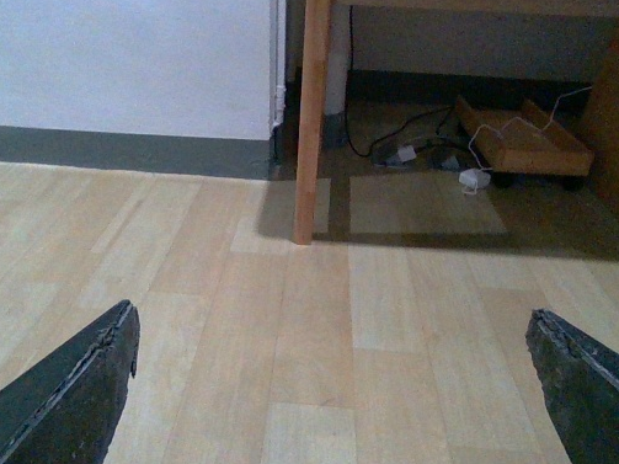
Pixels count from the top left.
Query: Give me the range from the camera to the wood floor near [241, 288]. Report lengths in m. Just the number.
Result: 0.915
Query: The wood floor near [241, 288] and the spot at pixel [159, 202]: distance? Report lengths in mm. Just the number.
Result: 365
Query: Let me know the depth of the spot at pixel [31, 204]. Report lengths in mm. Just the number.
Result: 1091
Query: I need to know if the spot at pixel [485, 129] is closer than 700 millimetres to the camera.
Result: No
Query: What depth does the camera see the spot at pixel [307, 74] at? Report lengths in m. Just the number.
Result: 0.821
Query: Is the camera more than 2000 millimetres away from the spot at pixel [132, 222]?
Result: No
